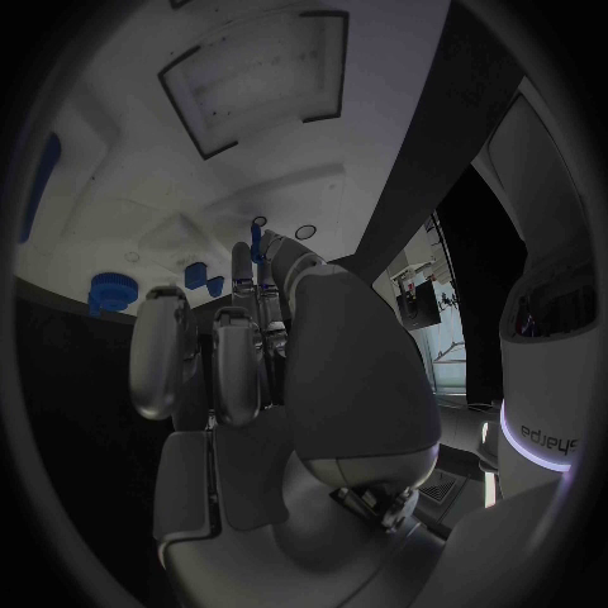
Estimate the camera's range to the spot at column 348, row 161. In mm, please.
107

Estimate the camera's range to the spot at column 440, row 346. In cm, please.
265.3

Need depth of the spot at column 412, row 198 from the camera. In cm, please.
16.6

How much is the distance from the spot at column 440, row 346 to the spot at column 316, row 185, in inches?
150.8

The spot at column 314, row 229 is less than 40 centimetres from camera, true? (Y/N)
Y

